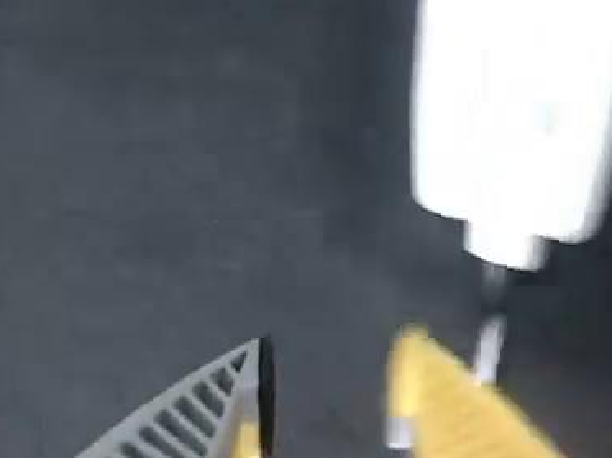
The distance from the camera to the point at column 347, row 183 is 0.15 m.
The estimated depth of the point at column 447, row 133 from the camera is 0.12 m.
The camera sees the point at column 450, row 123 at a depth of 0.12 m.
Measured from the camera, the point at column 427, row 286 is 0.15 m away.
